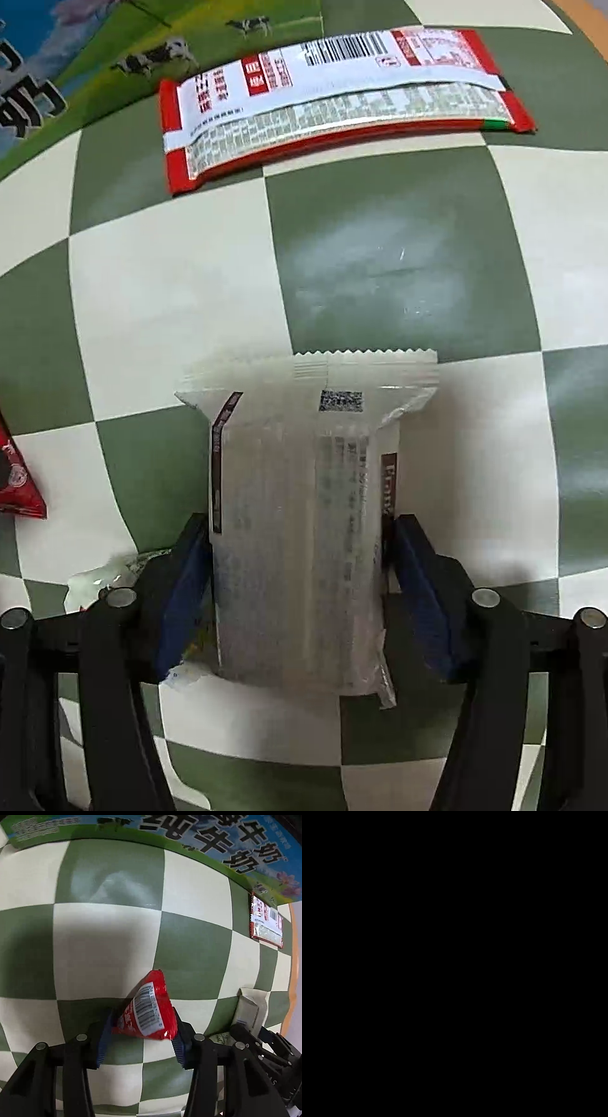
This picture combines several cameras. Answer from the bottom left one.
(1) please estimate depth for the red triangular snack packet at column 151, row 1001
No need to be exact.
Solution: Approx. 9cm
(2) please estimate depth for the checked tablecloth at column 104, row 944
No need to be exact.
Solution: Approx. 9cm
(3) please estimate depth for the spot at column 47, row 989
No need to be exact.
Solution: Approx. 8cm
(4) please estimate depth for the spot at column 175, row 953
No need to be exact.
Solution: Approx. 11cm
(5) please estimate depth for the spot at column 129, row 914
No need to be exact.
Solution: Approx. 9cm
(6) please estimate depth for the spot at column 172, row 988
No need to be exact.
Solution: Approx. 12cm
